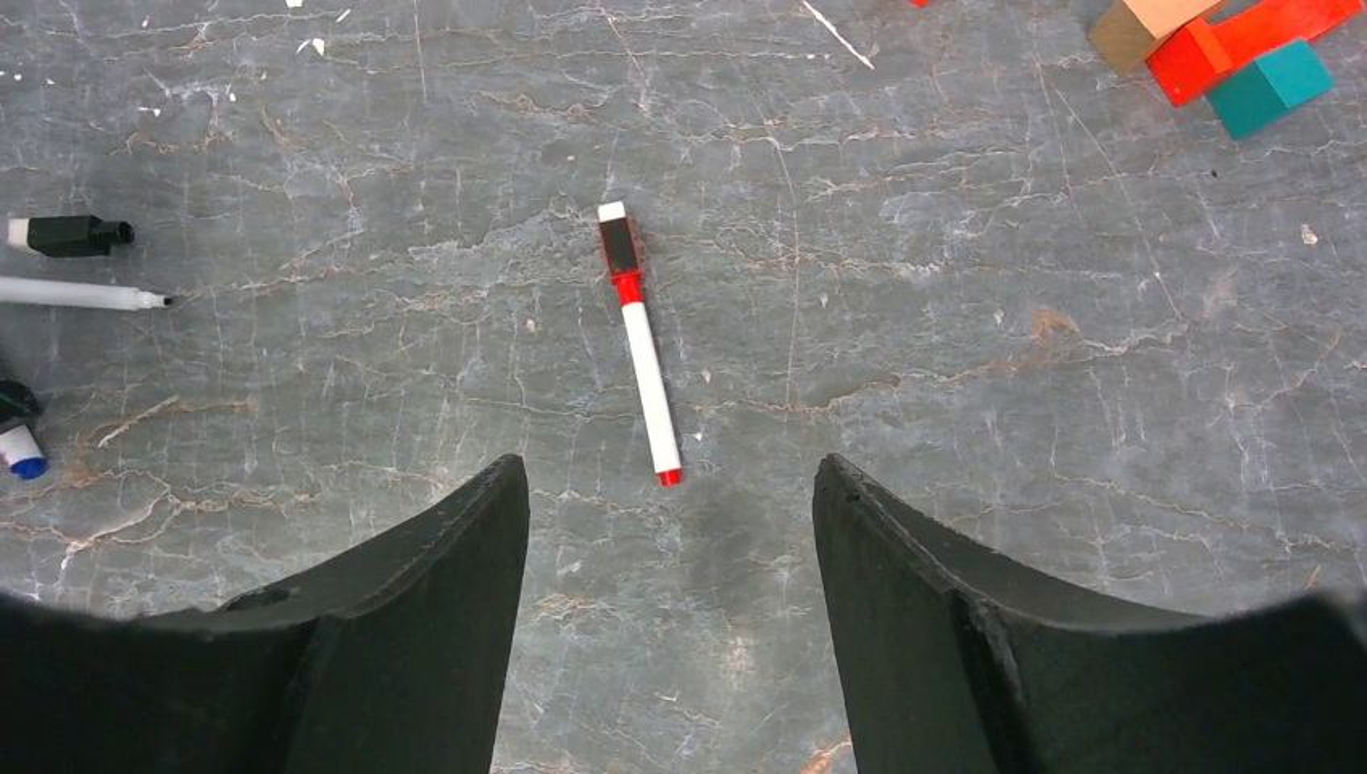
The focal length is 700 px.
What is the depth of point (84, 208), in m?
0.281
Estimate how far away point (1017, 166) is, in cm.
29.6
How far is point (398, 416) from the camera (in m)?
0.269
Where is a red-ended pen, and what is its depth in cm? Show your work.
Location: (614, 226)
Endpoints: (610, 203), (673, 484)
Size in the image = √((673 - 610)² + (484 - 203)²) = 288 px
True size ≈ 11.3 cm
Distance = focal length × true size / size in the image = 700 × 11.3 / 288 = 27.5 cm
